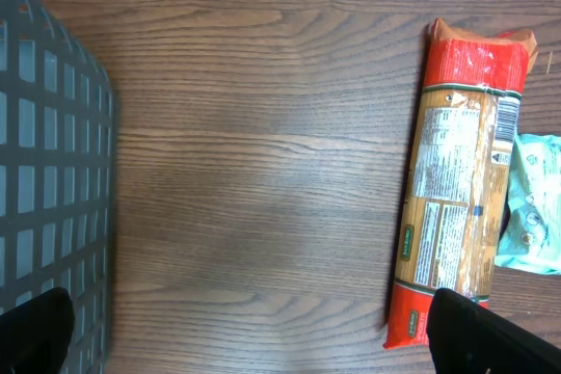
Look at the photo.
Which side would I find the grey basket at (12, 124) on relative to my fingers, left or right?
The lateral correction needed for the grey basket at (12, 124) is to the left.

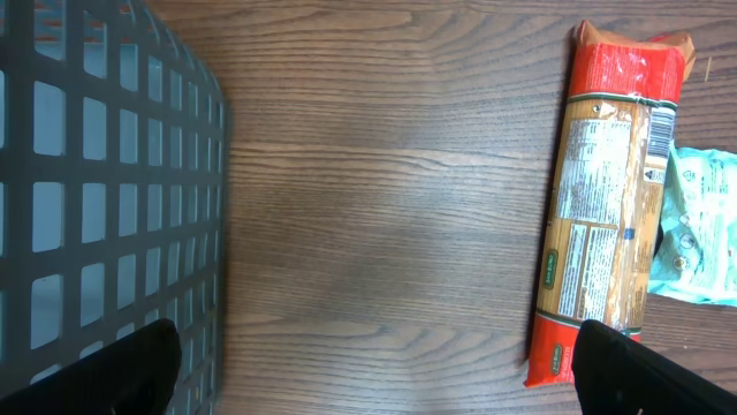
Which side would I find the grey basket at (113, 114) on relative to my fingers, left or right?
The lateral correction needed for the grey basket at (113, 114) is to the left.

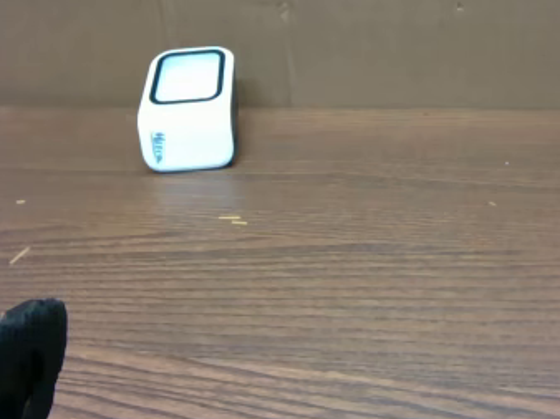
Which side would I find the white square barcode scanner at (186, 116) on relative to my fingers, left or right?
The lateral correction needed for the white square barcode scanner at (186, 116) is to the left.

